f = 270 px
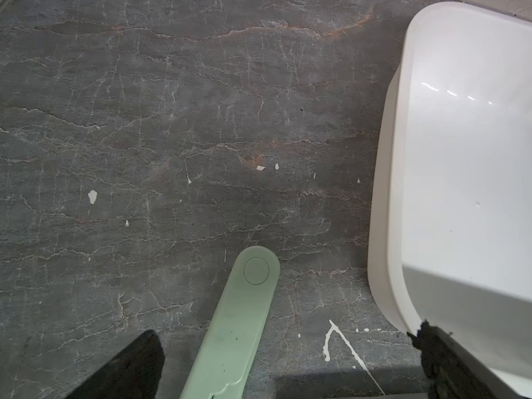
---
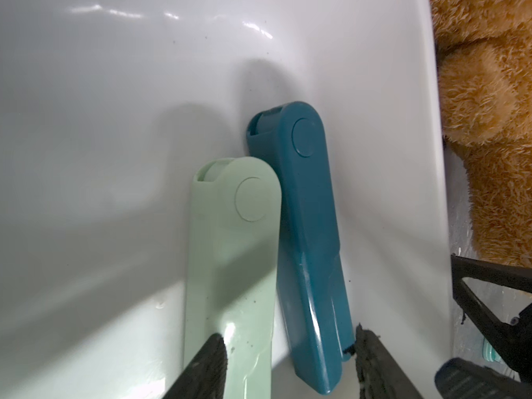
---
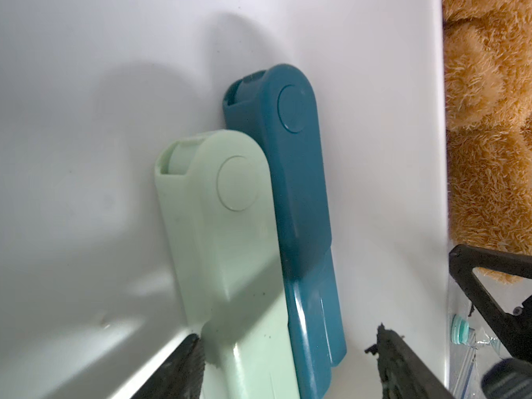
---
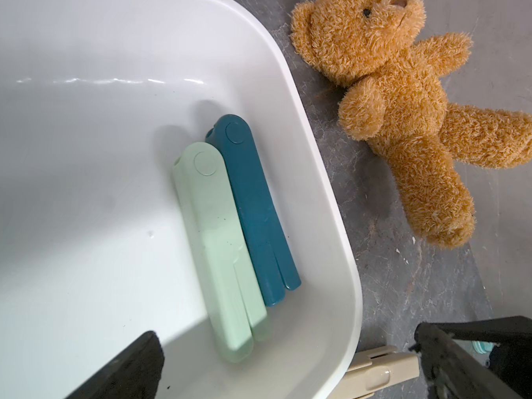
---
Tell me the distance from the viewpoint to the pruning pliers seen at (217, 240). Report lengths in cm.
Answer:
Roughly 17.6 cm.
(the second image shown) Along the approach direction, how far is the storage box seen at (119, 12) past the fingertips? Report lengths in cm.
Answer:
Roughly 4.2 cm.
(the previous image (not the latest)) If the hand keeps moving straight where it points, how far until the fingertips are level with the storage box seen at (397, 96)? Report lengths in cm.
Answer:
Estimated 3.5 cm.
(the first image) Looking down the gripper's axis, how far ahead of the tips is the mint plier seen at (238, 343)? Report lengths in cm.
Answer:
The mint plier seen at (238, 343) is 4.5 cm ahead.
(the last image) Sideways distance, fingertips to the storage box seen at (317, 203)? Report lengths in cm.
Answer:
It's 1.8 cm right.
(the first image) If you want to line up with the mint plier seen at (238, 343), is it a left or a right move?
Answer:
My answer: left.
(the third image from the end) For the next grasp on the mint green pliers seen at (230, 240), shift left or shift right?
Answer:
I'd say left.
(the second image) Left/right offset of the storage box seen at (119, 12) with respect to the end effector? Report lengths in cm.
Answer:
That's 5.7 cm left.
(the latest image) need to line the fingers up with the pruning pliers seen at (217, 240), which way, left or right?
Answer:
Left for the pruning pliers seen at (217, 240).
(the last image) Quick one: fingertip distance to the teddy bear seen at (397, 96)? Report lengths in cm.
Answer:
It measures 28.1 cm.
